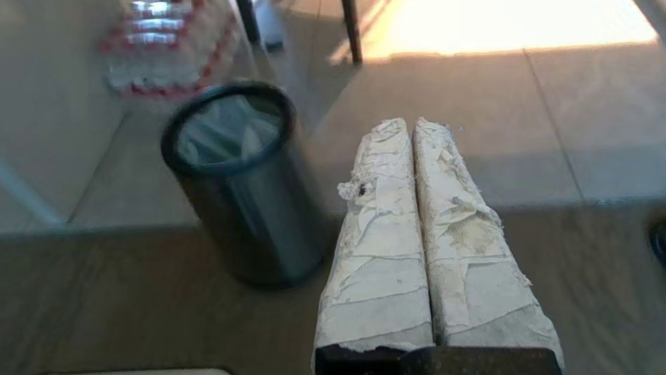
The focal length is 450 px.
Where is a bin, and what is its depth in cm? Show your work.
Location: (231, 142)
Opposite edges: (205, 93), (311, 273)
Size in the image = sqrt((311 - 205)^2 + (273 - 93)^2) = 209 px
Physical size: about 37.1 cm
Distance from the camera = focal length * physical size / size in the image = 450 * 37.1 / 209 = 79.9 cm
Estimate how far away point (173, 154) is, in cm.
64.7
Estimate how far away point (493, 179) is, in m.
0.97
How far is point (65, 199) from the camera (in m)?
0.99
